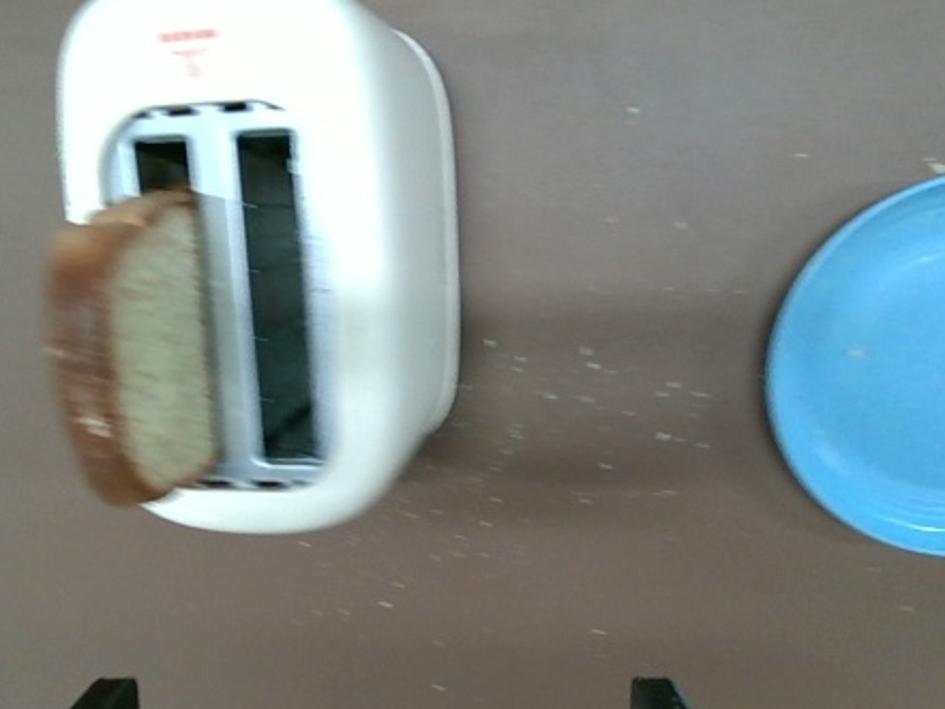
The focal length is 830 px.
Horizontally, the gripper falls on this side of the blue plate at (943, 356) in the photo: left
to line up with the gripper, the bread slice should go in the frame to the right.
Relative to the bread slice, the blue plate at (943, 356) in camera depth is farther.
